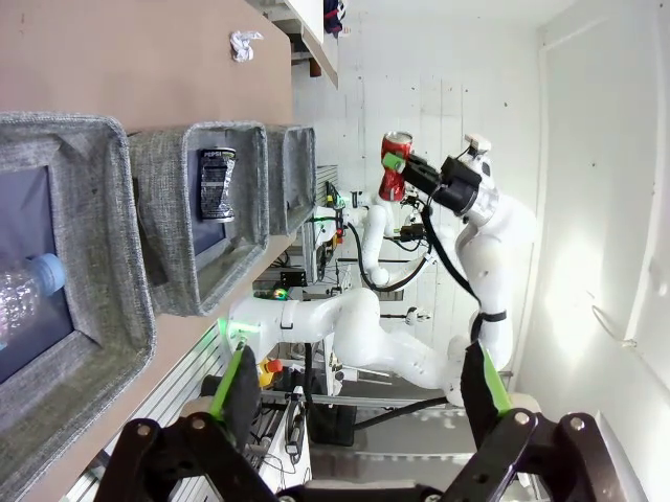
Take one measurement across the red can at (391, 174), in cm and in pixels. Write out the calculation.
Real size: about 12.3 cm
Opposite edges: (388, 199), (398, 132)
Size in pixels = sqrt((398 - 388)^2 + (199 - 132)^2) = 68 px
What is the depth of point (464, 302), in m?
3.514
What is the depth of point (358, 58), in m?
3.006
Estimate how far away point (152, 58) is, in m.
0.392
